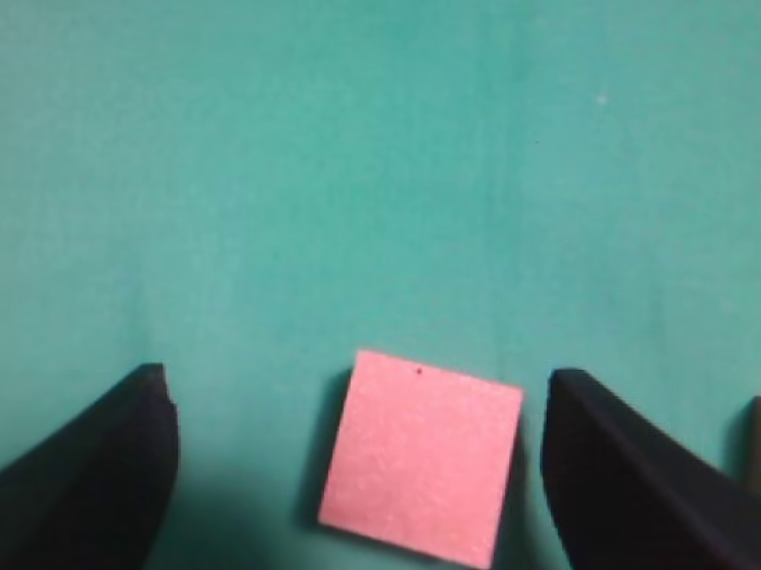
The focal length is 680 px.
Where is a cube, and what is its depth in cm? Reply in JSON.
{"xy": [419, 469], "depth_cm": 12.4}
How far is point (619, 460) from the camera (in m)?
0.089
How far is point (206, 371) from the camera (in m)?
0.158
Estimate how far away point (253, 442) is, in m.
0.153
